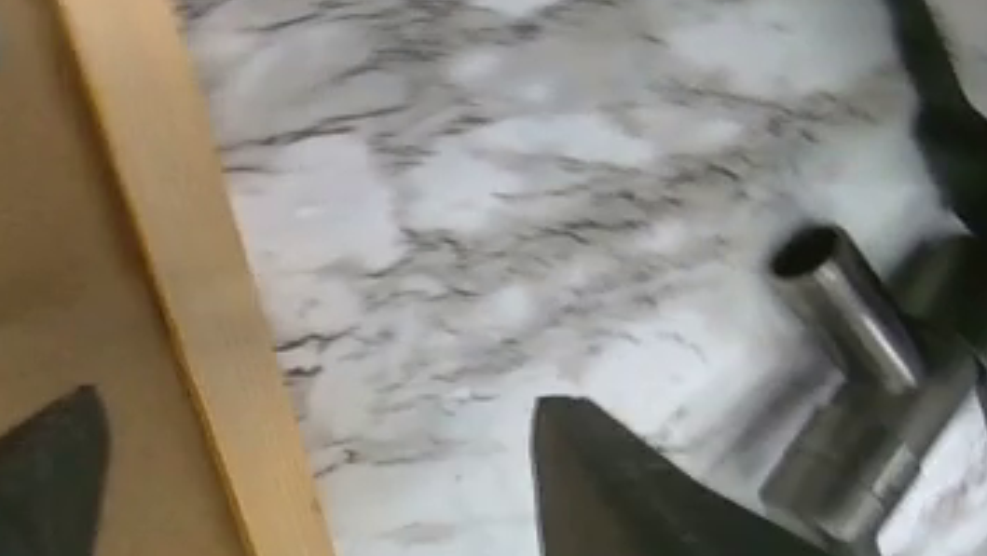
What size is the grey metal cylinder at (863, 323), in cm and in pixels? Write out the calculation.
Physical size ≈ 4.6 cm
Edges: (790, 238), (915, 384)
Apparent size = √((915 - 790)² + (384 - 238)²) = 192 px
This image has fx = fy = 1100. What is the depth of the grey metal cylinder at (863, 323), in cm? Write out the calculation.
Distance = focal length × physical size / apparent size = 1100 × 4.6 / 192 = 26.4 cm
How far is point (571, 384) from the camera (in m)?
0.244
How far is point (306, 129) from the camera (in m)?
0.191
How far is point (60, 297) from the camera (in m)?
0.171
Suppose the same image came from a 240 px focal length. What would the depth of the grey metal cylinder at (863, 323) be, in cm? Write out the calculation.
Distance = focal length × physical size / apparent size = 240 × 4.6 / 192 = 5.8 cm
